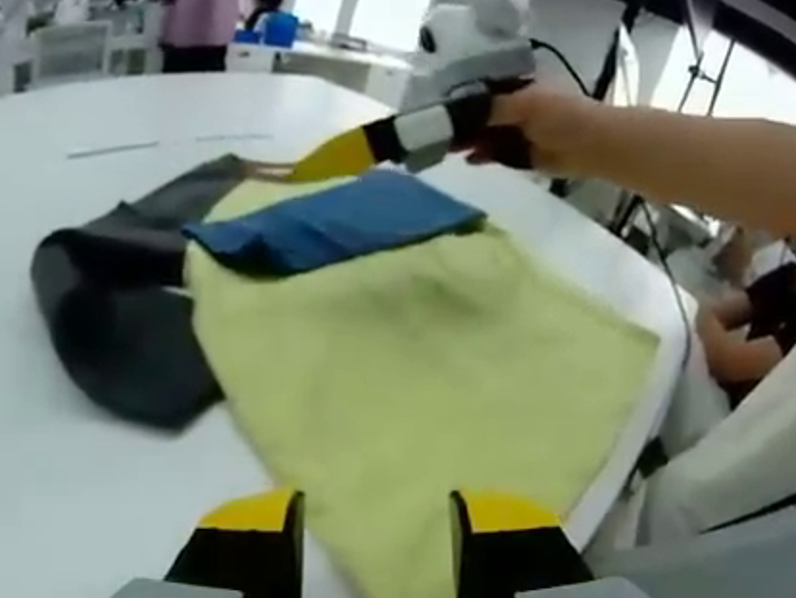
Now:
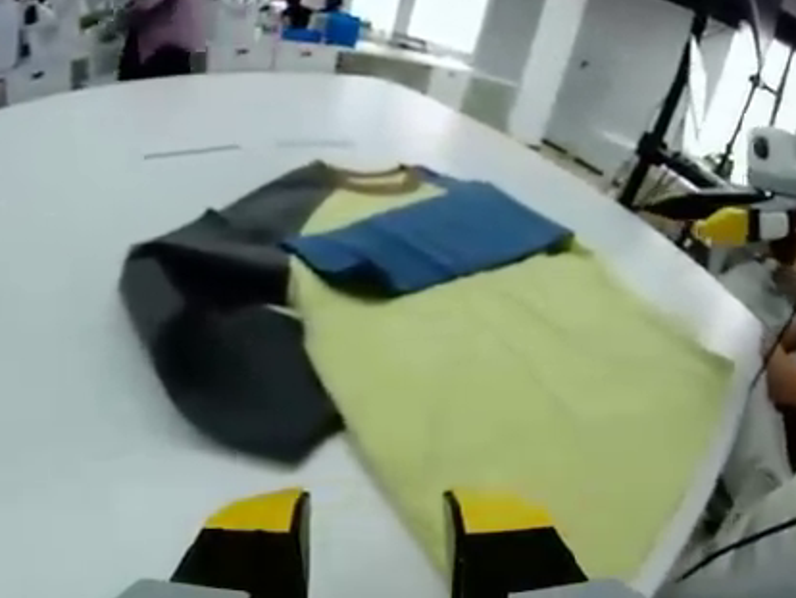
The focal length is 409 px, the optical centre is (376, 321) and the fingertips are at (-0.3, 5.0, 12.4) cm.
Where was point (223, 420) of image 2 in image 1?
[113, 392]
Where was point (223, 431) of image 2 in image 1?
[113, 403]
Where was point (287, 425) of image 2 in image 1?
[171, 395]
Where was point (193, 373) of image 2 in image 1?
[89, 351]
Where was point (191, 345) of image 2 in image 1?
[90, 325]
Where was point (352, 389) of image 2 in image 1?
[237, 362]
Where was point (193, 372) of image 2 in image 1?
[89, 349]
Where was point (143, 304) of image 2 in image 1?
[47, 286]
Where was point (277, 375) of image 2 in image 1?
[166, 350]
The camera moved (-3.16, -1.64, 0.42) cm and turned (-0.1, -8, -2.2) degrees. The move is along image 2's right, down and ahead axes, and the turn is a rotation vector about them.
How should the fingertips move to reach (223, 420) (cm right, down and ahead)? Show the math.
In image 1: (113, 392)
Lens distortion: significant, but it mostly cancels in the depth
With the camera's turn undone = (113, 392) rotated by (0.1, 8, 2.2) degrees = (185, 378)
Shift in y = 378 − 420 = -42 px
Pixels from centre = 378 − 321 = 57 px
Depth = (focal length × move down − pixels from centre × move ahead) / shift = (409 × (-1.64) − 57 × 0.42) / (-42) = (-670.76 − 23.94) / (-42) = -694.7 / (-42) = 16.5 cm
Right of the camera ≈ -6.6 cm
Down from the camera ≈ 4.3 cm
Offset = (right, down, depth) − fingertips = (-6.6, 4.3, 16.5) − (-0.3, 5.0, 12.4) = (-6.3, -0.7, 4.1) cm
Between the fingers? no
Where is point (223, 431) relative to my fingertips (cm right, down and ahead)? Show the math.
In image 1: (113, 403)
Lens distortion: significant, but it mostly cancels in the depth
With the camera's turn undone = (113, 403) rotated by (0.1, 8, 2.2) degrees = (185, 388)
Shift in y = 388 − 431 = -43 px
Pixels from centre = 388 − 321 = 67 px
Depth = (focal length × move down − pixels from centre × move ahead) / shift = (409 × (-1.64) − 67 × 0.42) / (-43) = (-670.76 − 28.14) / (-43) = -698.9 / (-43) = 16.3 cm
Right of the camera ≈ -6.6 cm
Down from the camera ≈ 4.8 cm
Offset = (right, down, depth) − fingertips = (-6.6, 4.8, 16.3) − (-0.3, 5.0, 12.4) = (-6.3, -0.2, 3.9) cm
Between the fingers? no
